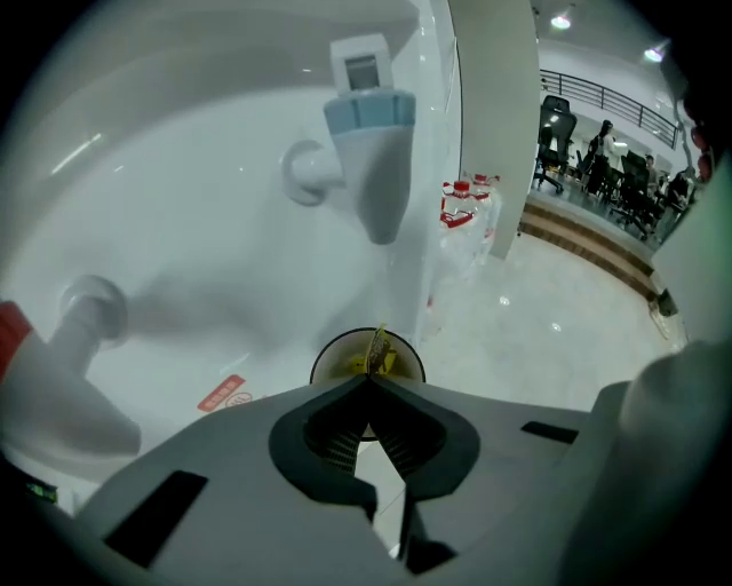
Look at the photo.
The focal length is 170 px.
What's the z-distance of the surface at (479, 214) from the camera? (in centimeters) 58.5
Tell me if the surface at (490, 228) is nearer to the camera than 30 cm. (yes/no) No
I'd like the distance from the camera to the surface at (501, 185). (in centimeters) 72.5
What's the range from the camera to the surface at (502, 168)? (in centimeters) 68.2
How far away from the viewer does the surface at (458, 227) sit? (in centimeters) 44.6
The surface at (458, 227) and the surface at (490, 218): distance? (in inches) 17.8
